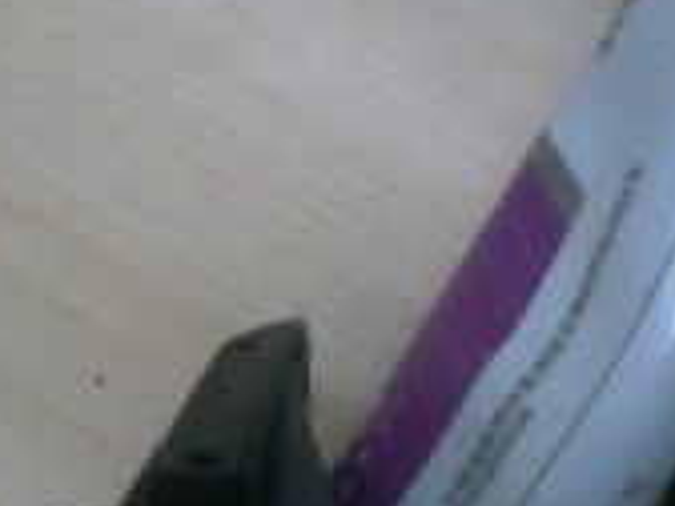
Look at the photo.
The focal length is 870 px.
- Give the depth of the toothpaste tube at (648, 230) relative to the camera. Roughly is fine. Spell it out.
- three inches
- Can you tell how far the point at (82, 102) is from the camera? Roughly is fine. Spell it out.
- five inches
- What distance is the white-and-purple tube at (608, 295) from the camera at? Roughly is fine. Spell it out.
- three inches
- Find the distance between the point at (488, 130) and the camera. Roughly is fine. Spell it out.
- five inches
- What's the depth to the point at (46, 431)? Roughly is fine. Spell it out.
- five inches
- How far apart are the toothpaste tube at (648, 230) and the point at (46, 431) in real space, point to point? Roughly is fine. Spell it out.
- three inches
